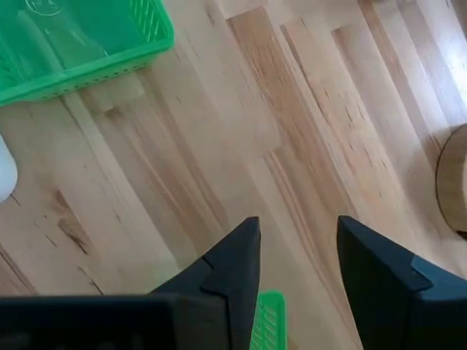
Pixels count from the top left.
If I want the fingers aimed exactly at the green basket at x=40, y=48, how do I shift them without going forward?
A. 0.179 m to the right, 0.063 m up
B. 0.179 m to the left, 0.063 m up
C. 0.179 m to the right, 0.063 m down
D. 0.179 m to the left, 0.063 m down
B. 0.179 m to the left, 0.063 m up
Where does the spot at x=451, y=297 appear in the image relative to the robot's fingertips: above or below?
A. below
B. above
A. below
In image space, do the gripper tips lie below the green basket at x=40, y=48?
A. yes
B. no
A. yes
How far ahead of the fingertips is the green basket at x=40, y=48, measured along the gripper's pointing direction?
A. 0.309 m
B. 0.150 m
B. 0.150 m
